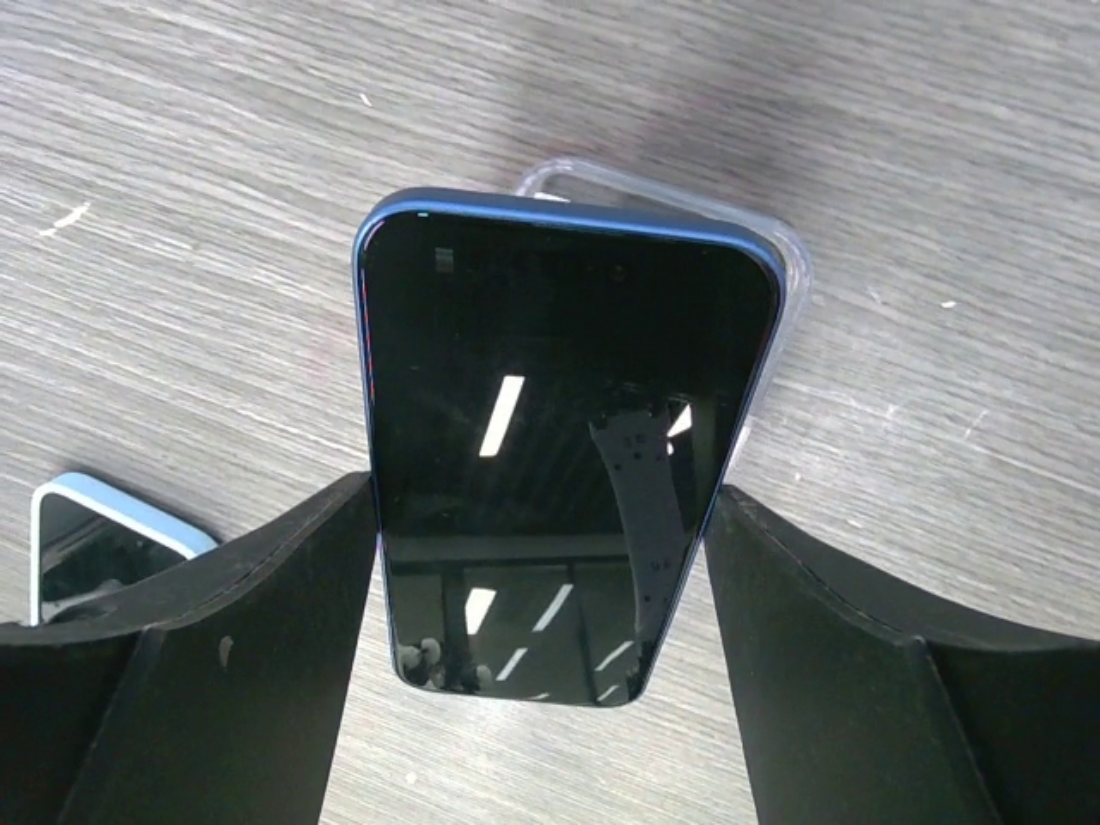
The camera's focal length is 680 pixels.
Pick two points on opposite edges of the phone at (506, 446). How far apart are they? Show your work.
Actual size ~ 7.1 cm
Opposite edges: (369, 432), (724, 470)
Size in pixels = sqrt((724 - 369)**2 + (470 - 432)**2) = 357 px
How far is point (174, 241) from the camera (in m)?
0.201
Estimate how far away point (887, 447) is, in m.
0.177
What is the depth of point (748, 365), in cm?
12.0
